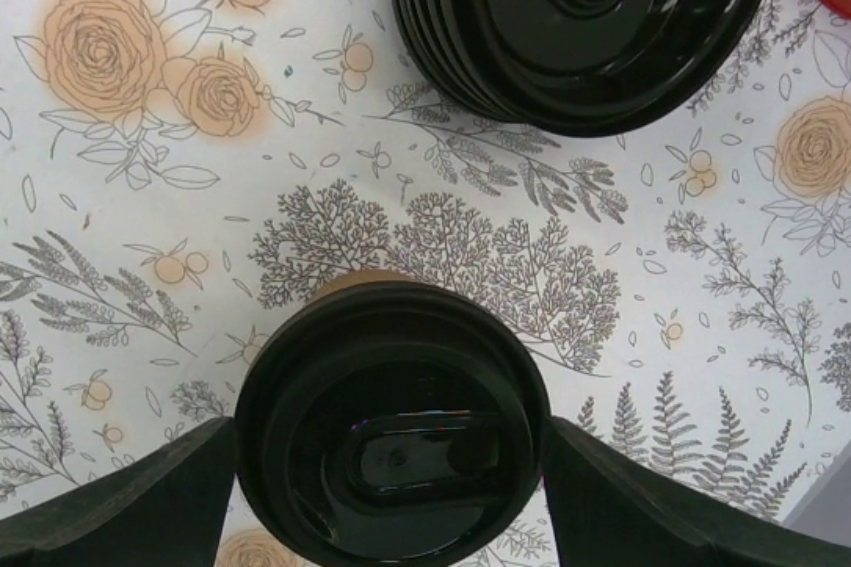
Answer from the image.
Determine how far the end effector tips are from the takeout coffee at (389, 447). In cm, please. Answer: 0.9
